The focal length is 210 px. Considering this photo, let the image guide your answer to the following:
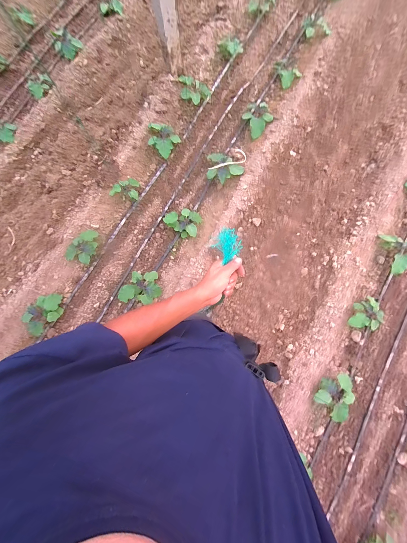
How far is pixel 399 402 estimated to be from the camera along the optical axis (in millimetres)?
1422

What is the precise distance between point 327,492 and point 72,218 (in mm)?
2503

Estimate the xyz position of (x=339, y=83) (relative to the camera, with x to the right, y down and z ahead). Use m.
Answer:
(1.159, -1.606, 1.833)

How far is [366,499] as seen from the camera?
4.325 ft

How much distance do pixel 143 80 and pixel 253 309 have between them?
85.77 inches

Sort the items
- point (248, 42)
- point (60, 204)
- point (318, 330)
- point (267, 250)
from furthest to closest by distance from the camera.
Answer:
point (248, 42) > point (60, 204) > point (267, 250) > point (318, 330)

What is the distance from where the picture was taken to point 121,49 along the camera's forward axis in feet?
6.421

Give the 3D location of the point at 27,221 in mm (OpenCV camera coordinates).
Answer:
(-1397, -395, 1704)

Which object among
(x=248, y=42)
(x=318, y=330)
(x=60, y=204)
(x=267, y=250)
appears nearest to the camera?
(x=318, y=330)

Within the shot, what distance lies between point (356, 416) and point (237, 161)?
1.964 metres

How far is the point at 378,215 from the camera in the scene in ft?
5.079

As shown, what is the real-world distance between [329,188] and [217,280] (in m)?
1.620

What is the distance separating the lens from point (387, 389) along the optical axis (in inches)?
56.77

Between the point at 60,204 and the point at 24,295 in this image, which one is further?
the point at 60,204

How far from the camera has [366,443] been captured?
1379mm

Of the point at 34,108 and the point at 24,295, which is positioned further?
the point at 34,108

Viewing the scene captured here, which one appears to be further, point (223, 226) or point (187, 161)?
point (187, 161)

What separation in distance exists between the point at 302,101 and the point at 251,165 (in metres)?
0.689

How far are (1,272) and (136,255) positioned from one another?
101.1cm

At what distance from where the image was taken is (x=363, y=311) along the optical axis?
1.392 m

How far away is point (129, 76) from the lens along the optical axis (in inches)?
74.20

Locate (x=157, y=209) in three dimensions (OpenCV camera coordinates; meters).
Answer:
(-0.362, -0.489, 1.698)

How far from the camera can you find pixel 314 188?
5.289 ft
